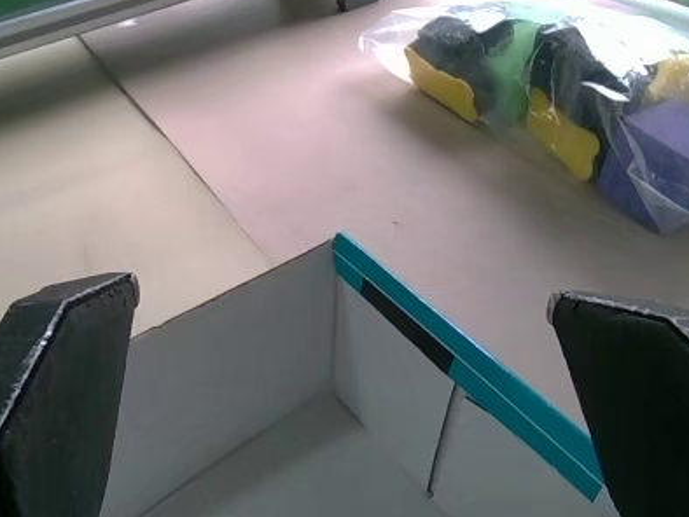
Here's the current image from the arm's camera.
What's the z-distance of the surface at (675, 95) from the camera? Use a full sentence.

The estimated depth of the surface at (675, 95) from the camera is 36.3 cm.

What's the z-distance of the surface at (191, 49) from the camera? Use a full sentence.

The estimated depth of the surface at (191, 49) from the camera is 51.7 cm.

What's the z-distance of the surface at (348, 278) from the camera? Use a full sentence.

The estimated depth of the surface at (348, 278) from the camera is 25.0 cm.

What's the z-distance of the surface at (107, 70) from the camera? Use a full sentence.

The estimated depth of the surface at (107, 70) from the camera is 48.6 cm.

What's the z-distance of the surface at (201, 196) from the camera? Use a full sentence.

The estimated depth of the surface at (201, 196) from the camera is 39.2 cm.

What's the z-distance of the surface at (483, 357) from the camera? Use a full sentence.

The estimated depth of the surface at (483, 357) from the camera is 20.9 cm.

